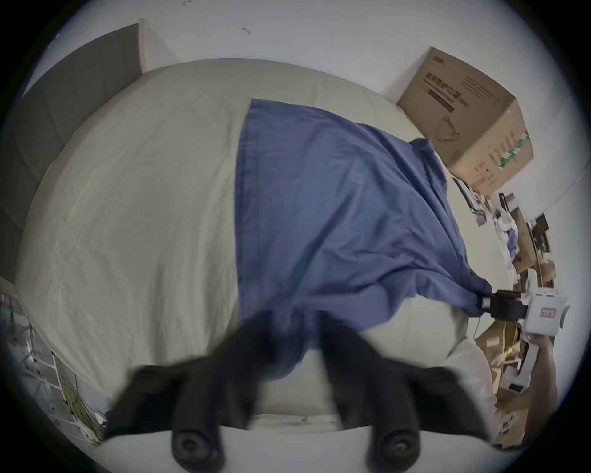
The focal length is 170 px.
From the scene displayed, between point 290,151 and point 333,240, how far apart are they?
0.16 meters

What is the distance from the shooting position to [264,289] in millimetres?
168

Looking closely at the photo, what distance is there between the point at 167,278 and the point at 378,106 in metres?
0.86

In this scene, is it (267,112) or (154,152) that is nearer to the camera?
(154,152)

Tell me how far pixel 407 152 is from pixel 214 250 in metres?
0.46

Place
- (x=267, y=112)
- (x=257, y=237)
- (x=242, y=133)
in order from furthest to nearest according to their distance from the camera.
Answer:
(x=267, y=112), (x=242, y=133), (x=257, y=237)

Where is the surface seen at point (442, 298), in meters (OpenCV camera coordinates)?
(0.258, 0.107, 0.223)

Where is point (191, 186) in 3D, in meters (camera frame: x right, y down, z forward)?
(-0.136, -0.067, 0.196)

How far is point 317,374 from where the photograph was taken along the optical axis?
14.5 cm

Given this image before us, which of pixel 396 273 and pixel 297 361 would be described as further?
pixel 396 273

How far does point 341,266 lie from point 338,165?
0.17 m

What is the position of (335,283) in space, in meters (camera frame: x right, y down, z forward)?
(0.044, 0.052, 0.189)

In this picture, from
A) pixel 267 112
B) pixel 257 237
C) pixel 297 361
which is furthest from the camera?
pixel 267 112

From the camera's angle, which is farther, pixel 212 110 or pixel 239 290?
pixel 212 110

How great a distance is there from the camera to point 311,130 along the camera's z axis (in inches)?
11.40

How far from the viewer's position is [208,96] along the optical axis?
297mm

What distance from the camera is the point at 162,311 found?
13.3cm

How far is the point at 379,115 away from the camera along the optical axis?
0.48 m

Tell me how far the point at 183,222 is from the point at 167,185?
2.73 inches

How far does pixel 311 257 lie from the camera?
192 millimetres

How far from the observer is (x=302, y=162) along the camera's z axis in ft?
0.82

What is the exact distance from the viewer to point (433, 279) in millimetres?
211

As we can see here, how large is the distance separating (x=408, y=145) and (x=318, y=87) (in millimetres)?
364
